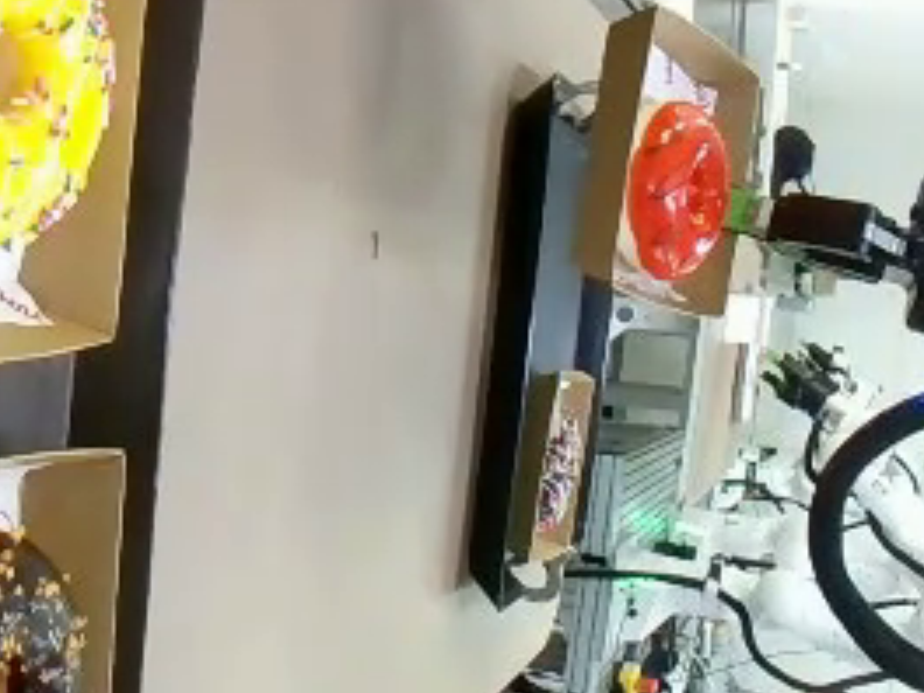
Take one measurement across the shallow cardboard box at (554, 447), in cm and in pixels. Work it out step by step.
True size ~ 14.1 cm
Opposite edges: (536, 562), (566, 372)
Size in the image = sqrt((566 - 536)**2 + (562 - 372)**2) = 192 px
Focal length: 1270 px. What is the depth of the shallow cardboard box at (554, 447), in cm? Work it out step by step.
Depth = focal length * true size / size in the image = 1270 * 14.1 / 192 = 93.3 cm
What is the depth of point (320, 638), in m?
0.66
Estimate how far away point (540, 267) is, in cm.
93.7
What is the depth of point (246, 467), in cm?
55.4
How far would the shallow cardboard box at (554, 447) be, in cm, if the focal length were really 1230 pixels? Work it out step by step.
Depth = focal length * true size / size in the image = 1230 * 14.1 / 192 = 90.3 cm
